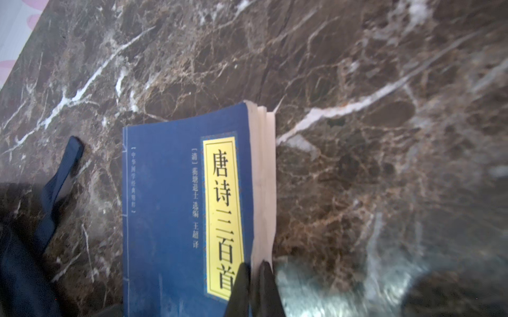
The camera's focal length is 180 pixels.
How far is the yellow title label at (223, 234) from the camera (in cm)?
10.0
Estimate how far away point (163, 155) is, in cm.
12.9
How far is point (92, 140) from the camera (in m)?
0.181
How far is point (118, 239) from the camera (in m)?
0.165
